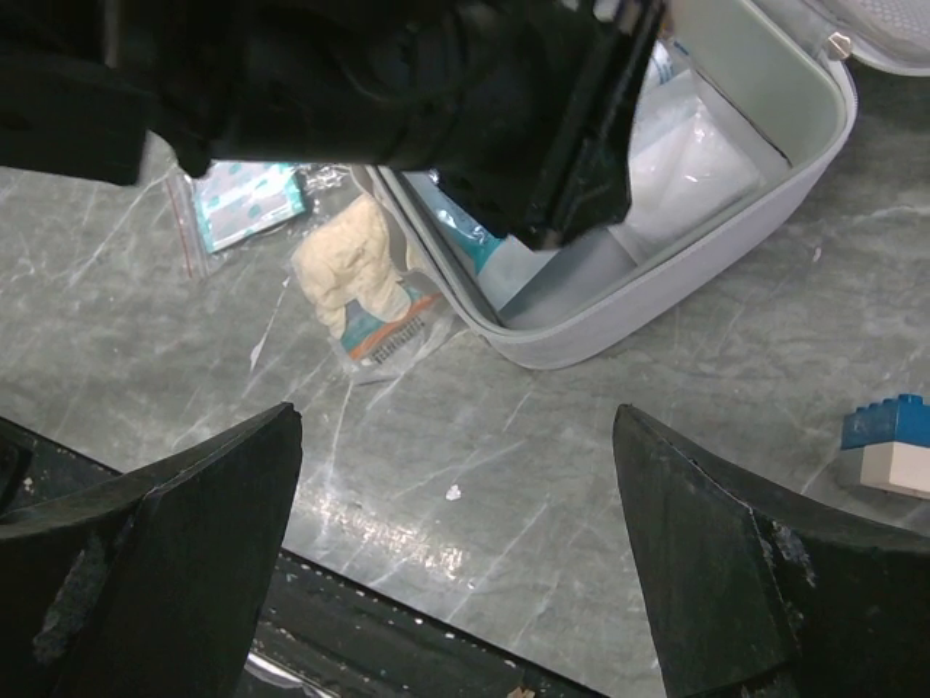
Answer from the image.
side-to-side offset of the blue toy brick from fingertips
Use inches. No need to be exact. Use signs: + is right. -> 8
Quick check: fingertips to the blue toy brick, along the approach axis, how far? Use inches. No need to be exact. -> 2
